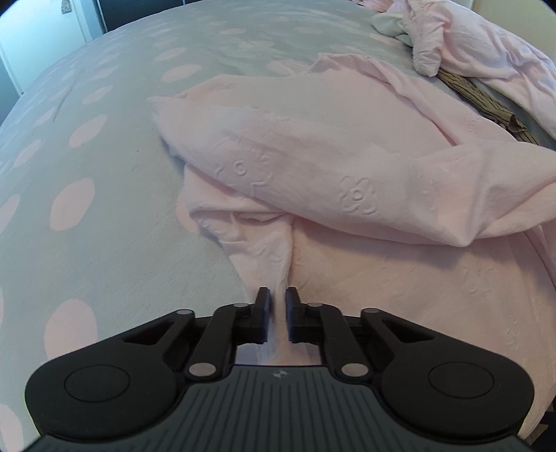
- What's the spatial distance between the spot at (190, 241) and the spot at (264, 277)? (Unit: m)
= 0.069
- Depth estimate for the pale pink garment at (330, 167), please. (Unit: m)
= 0.161
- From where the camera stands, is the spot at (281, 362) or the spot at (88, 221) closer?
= spot at (281, 362)
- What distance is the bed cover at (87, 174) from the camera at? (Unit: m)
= 0.240
